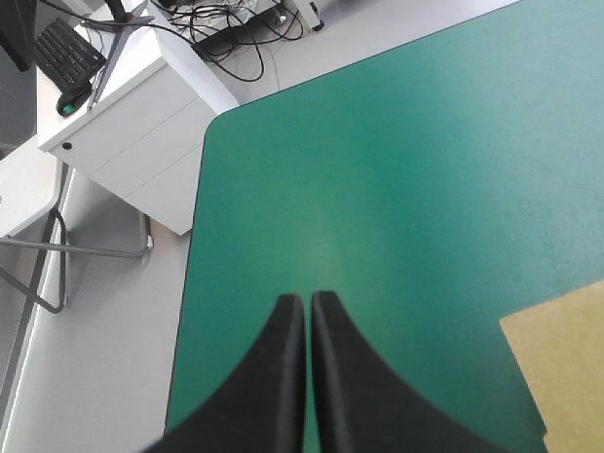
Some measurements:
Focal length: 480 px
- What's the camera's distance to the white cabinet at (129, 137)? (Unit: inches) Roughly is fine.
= 55
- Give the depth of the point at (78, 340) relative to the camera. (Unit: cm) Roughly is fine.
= 184
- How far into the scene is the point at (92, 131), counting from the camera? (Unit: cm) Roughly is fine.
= 133
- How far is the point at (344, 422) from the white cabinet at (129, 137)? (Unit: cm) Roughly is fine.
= 145
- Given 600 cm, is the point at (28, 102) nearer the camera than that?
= yes
